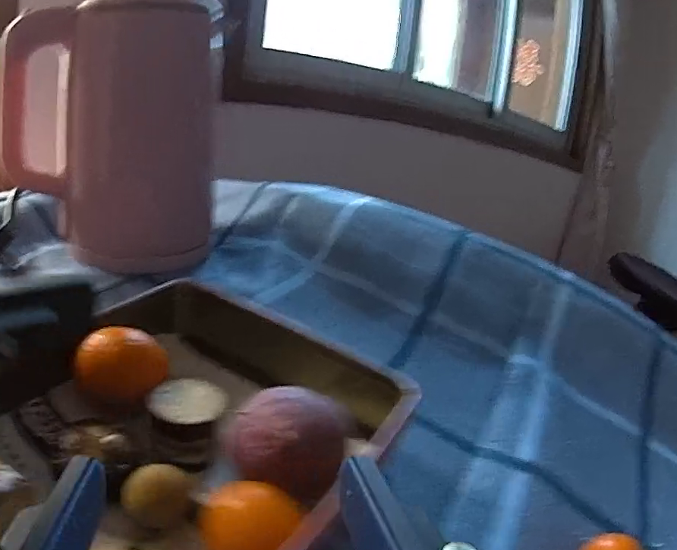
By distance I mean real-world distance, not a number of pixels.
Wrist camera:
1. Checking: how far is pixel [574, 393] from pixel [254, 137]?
104.0 cm
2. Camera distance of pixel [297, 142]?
124.3 cm
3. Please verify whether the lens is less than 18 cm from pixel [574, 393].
no
